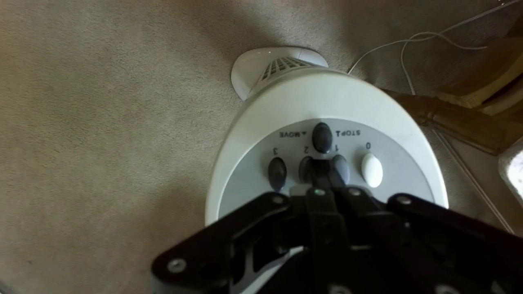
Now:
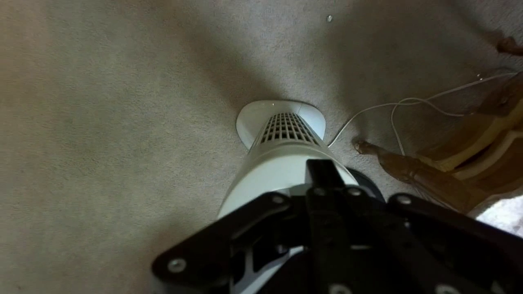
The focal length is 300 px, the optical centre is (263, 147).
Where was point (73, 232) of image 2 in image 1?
[74, 205]
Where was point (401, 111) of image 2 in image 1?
[412, 49]
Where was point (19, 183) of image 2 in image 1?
[9, 159]
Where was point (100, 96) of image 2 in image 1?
[79, 58]
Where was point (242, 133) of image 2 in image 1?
[238, 86]
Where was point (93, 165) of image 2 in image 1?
[83, 134]
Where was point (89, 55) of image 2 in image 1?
[59, 11]
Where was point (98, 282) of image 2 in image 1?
[107, 252]
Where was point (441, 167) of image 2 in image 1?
[466, 103]
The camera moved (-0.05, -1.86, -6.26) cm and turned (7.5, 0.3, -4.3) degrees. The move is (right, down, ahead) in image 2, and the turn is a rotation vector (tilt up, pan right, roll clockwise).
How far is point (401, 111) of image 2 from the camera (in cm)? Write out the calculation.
Match in image 1: (412, 49)
Lens distortion: small
Without the rotation = (412, 49) rotated by (-7.5, -0.3, 4.3) degrees = (411, 102)
Disparity in x = 411 - 401 = 10 px
Pixels from centre = 411 - 263 = 148 px
Depth = (focal length * move right - pixels from centre * move ahead) / disparity = (300 * (-0.05) - 148 * (-6.26)) / 10 = (-15 - (-926.48)) / 10 = 911.48 / 10 = 91.1 cm
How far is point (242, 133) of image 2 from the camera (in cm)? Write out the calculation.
Match in image 1: (238, 86)
Lens distortion: small
Without the rotation = (238, 86) rotated by (-7.5, -0.3, 4.3) degrees = (240, 124)
Disparity in y = 124 - 133 = -9 px, too small to triangulate
Depth: about 95.1 cm
